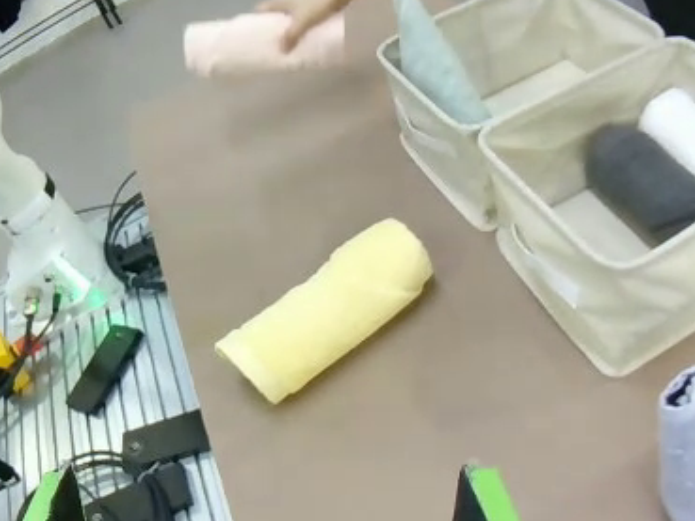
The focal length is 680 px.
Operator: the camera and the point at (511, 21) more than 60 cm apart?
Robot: yes
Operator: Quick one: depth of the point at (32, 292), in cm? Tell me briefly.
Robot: In camera coordinates, the point at (32, 292) has a depth of 103.6 cm.
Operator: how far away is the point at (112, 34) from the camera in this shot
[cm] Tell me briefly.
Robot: The point at (112, 34) sits 377.2 cm from the camera.
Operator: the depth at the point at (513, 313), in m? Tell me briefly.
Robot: Seen from the camera, the point at (513, 313) lies at a depth of 0.660 m.
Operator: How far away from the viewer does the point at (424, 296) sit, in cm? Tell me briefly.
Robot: From the lens, the point at (424, 296) is about 70.5 cm away.
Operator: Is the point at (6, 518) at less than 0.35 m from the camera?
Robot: no
